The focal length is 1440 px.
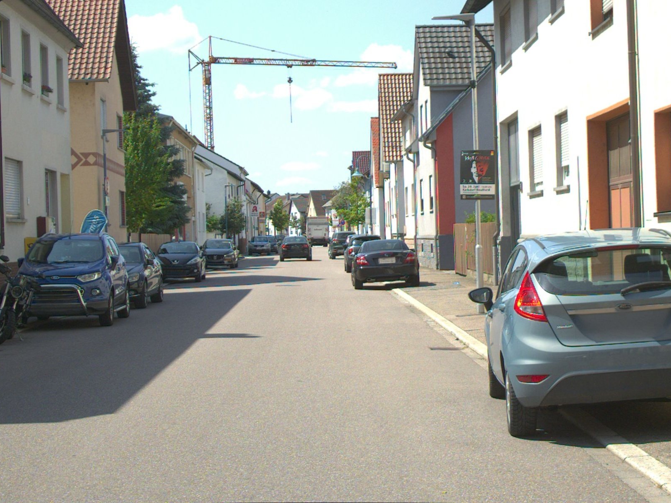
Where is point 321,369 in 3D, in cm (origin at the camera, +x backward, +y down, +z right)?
(-1607, 132, -16)

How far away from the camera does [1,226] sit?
29908 millimetres

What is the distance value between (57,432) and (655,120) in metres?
10.4

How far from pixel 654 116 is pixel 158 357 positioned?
23.5 feet

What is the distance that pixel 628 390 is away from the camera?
9.88 m

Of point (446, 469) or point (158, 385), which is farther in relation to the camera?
point (158, 385)

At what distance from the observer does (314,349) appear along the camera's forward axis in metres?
19.0

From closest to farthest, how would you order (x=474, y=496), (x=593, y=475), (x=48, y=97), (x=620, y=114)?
(x=474, y=496) < (x=593, y=475) < (x=620, y=114) < (x=48, y=97)

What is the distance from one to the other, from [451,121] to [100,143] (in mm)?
14520

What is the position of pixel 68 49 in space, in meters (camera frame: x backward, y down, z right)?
(-38.26, -5.37, -7.11)

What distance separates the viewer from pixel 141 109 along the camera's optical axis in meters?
55.0

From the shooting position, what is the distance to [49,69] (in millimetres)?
35169

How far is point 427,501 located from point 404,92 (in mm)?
67795

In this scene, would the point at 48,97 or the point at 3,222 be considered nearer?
the point at 3,222

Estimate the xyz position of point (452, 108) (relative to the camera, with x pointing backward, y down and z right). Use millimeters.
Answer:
(-53529, -5293, 4356)

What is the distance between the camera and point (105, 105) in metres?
45.1

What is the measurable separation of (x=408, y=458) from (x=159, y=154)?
190 ft

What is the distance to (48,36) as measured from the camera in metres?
35.2

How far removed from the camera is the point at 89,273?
80.3 feet

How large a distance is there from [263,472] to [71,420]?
10.5ft

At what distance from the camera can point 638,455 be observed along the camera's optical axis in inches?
383

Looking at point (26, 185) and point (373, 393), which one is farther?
point (26, 185)

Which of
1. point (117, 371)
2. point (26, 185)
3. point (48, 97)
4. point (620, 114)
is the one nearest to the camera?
point (117, 371)
